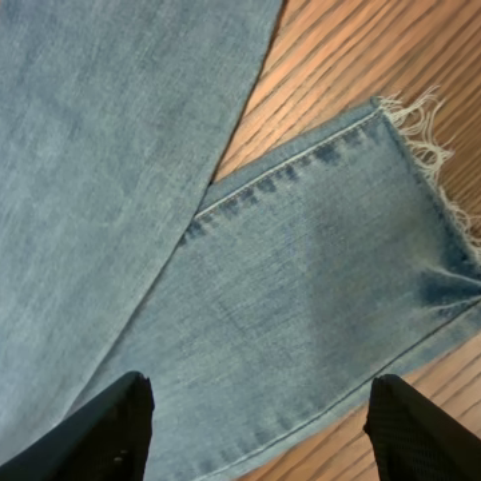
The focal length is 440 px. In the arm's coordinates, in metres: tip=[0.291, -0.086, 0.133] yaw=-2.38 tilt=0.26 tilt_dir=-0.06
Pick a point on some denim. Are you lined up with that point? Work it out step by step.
Denim: at (277, 279)
Spot straight below the gripper: (308, 243)
Error right in the image ≈ -0.016 m
Error up in the image ≈ -0.022 m
Image right, in the arm's axes = (cos(yaw), sin(yaw)) = (cos(-2.38), sin(-2.38)) = (-0.724, -0.690)
Image up, in the arm's axes = (-sin(yaw), cos(yaw)) = (0.690, -0.724)
Move = error right × image right + error up × image up = -0.016 × (-0.724, -0.690) + (-0.022) × (0.690, -0.724) = (-0.004, 0.027) m
New position = tip + move = (0.291, -0.086) + (-0.004, 0.027) = (0.287, -0.059) m
Distance to move = √((-0.004)² + 0.027²) = 0.027 m
Lined up (within 0.02 m)? 0.027 ≥ 0.02, so no
